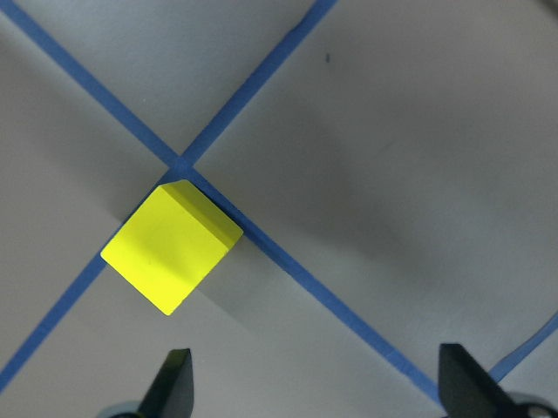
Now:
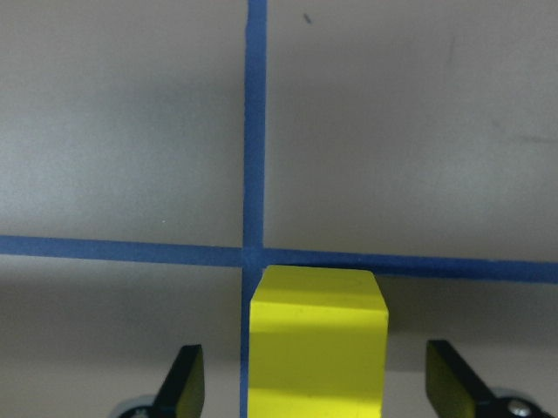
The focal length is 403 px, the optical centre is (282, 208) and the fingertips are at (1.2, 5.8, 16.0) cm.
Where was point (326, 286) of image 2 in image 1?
[208, 214]
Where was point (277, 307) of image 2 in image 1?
[171, 200]
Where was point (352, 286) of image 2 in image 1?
[223, 226]
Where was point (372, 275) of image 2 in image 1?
[242, 232]
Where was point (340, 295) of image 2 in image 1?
[211, 223]
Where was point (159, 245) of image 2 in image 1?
[130, 112]
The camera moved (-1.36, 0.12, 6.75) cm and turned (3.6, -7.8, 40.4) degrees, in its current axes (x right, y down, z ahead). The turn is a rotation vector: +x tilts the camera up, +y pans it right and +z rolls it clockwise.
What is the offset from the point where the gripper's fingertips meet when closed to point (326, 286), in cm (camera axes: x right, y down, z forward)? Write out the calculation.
Same point in image 1: (208, 214)
Lens distortion: small
Corrected for the turn = (208, 214) rotated by (-3.6, 7.8, -40.4) degrees = (289, 265)
Parallax in x = 289 - 326 = -37 px
Pixels from centre = 289 - 282 = 7 px
Depth = (focal length * move right - pixels from centre * move ahead) / parallax = (403 * (-1.36) - 7 * 6.75) / (-37) = (-548.08 - 47.25) / (-37) = -595.33 / (-37) = 16.1 cm
Right of the camera = (x - centre x) * depth / focal length = (326 - 282) * 16.1 / 403 = 1.8 cm
Down from the camera = (y - centre y) * depth / focal length = (286 - 208) * 16.1 / 403 = 3.1 cm
From the fingertips = (right, down, depth) - fingertips = (1.8, 3.1, 16.1) - (1.2, 5.8, 16.0) = (0.6, -2.7, 0.1) cm
If I closed now, would that point be between the fingertips? no
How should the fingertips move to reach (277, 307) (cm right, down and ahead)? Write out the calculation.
Same point in image 1: (171, 200)
Lens distortion: small
Corrected for the turn = (171, 200) rotated by (-3.6, 7.8, -40.4) degrees = (253, 277)
Parallax in y = 277 - 307 = -30 px
Pixels from centre = 277 - 208 = 69 px
Depth = (focal length * move down - pixels from centre * move ahead) / parallax = (403 * 0.12 - 69 * 6.75) / (-30) = (48.36 - 465.75) / (-30) = -417.39 / (-30) = 13.9 cm
Right of the camera = (x - centre x) * depth / focal length = (277 - 282) * 13.9 / 403 = -0.2 cm
Down from the camera = (y - centre y) * depth / focal length = (307 - 208) * 13.9 / 403 = 3.4 cm
From the fingertips = (right, down, depth) - fingertips = (-0.2, 3.4, 13.9) - (1.2, 5.8, 16.0) = (-1.4, -2.4, -2.1) cm
If I closed now, would that point be between the fingertips? no
